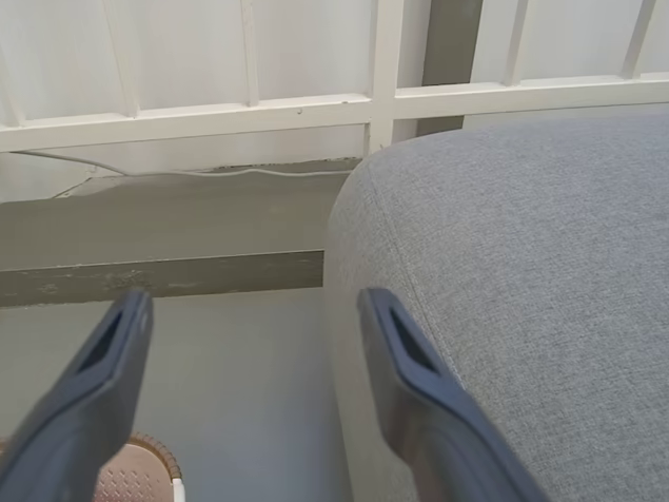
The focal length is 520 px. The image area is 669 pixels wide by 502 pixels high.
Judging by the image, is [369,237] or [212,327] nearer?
[369,237]

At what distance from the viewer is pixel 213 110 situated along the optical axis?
81.1cm

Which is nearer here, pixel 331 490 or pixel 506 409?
pixel 506 409

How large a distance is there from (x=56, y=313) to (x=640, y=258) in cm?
76.8

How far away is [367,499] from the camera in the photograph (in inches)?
15.90

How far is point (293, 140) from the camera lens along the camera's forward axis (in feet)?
3.480

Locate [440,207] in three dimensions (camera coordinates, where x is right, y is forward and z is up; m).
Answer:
(0.079, 0.417, 0.033)

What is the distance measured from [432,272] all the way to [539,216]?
0.082m

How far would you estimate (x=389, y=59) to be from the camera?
81.5cm

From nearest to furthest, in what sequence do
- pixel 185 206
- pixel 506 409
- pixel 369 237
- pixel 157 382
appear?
pixel 506 409
pixel 369 237
pixel 157 382
pixel 185 206

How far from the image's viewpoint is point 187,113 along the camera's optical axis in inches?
31.64

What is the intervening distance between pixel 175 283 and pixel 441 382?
0.774m

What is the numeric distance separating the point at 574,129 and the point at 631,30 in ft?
1.762

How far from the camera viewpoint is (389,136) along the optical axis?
885 millimetres

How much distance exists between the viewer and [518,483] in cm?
7.1

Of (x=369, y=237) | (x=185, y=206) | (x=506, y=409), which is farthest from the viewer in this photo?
(x=185, y=206)

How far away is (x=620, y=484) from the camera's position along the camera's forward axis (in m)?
0.228

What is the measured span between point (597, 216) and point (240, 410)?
1.486 ft

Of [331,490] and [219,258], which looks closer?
[331,490]

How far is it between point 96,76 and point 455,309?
82.2cm

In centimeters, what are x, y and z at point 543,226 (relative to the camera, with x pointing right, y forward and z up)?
(13.5, 37.3, 1.6)

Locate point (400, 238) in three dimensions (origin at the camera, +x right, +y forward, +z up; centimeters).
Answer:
(4.9, 41.3, 0.9)

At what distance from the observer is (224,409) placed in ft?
2.111
